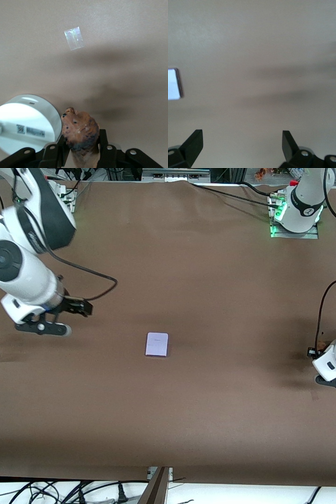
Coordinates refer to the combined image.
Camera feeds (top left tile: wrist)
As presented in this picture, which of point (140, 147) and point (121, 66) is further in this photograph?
point (140, 147)

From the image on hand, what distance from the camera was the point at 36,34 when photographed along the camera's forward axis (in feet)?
0.703

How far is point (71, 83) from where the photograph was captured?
0.231m

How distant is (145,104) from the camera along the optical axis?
223mm

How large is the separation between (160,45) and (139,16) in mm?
51

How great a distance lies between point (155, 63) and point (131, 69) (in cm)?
3.8

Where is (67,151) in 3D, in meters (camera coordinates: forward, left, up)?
(0.146, 0.017, -0.073)

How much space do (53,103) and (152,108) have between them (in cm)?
17.3

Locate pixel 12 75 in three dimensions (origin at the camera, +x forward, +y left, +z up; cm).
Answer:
(24.3, 12.5, 1.5)

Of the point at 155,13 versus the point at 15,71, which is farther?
the point at 15,71

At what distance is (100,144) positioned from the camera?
123 mm

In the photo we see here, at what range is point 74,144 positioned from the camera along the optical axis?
12.4cm

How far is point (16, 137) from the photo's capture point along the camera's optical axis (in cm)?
24.7

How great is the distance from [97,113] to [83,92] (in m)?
0.047

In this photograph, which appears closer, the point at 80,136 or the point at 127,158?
the point at 127,158

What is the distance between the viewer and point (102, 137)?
0.445 ft

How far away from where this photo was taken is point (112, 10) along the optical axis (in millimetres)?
187
